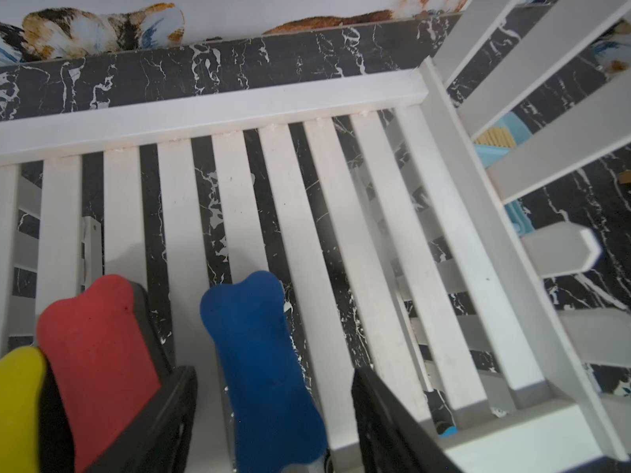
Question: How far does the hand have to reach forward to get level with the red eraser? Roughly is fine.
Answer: 1 centimeter.

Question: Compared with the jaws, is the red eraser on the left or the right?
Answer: Left.

